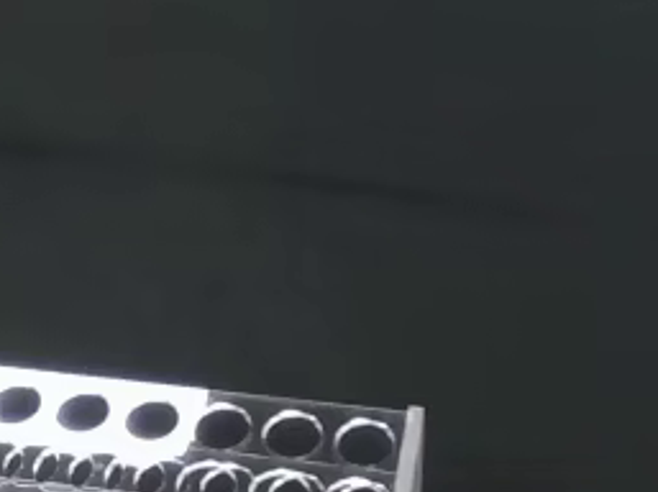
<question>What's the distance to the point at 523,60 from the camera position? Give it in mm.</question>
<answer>Roughly 758 millimeters.</answer>
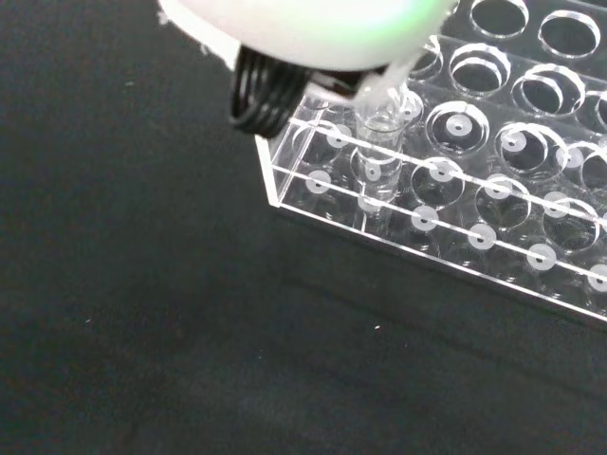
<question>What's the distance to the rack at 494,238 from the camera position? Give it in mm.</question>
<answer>Roughly 243 millimeters.</answer>
